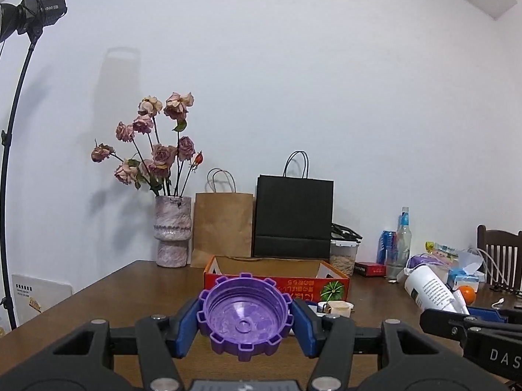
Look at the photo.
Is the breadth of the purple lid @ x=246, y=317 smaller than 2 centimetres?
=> No
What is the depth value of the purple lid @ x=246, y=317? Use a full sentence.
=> The depth of the purple lid @ x=246, y=317 is 0.149 metres.
